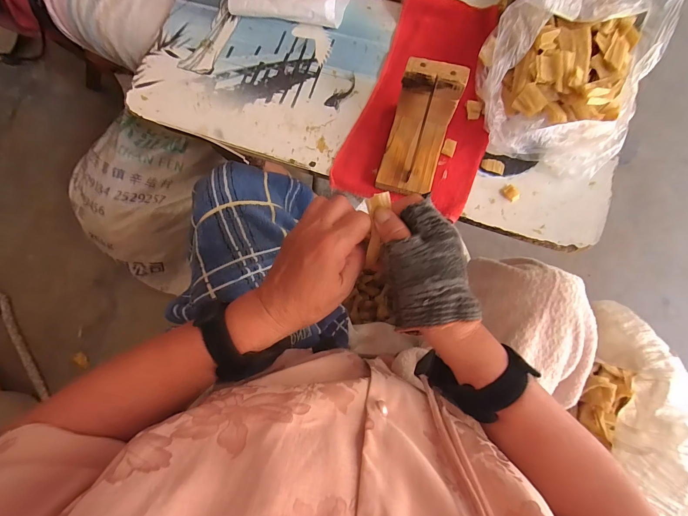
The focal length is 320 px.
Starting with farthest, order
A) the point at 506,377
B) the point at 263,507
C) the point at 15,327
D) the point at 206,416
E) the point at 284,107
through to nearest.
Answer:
the point at 15,327 → the point at 284,107 → the point at 506,377 → the point at 206,416 → the point at 263,507

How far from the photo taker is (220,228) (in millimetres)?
398

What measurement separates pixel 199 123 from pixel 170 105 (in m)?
0.050

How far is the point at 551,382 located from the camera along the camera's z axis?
0.361 meters

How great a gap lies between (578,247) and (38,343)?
118.0 cm

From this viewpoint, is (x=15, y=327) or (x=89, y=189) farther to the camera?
(x=15, y=327)

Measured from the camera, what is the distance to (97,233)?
28.30 inches

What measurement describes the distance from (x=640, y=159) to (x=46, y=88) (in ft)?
5.659

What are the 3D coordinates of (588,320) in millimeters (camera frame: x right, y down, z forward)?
(281, 72, 367)

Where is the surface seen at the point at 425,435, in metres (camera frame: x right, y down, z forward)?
(0.059, 0.129, 0.232)

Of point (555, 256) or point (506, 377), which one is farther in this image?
point (555, 256)

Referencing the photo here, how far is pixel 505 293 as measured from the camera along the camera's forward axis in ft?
1.265

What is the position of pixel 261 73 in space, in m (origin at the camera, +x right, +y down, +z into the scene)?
(-0.106, -0.237, 0.410)

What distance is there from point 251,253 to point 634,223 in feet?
3.109

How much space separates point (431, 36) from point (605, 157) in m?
0.248

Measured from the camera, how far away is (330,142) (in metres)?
0.384

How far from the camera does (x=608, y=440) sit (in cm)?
48.2

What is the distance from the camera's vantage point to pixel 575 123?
13.21 inches

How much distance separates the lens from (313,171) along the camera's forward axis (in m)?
0.379

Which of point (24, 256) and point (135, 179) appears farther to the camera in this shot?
point (24, 256)

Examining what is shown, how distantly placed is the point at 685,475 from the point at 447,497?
0.482m

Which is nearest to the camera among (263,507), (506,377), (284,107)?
(263,507)

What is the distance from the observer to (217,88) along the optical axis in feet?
1.346
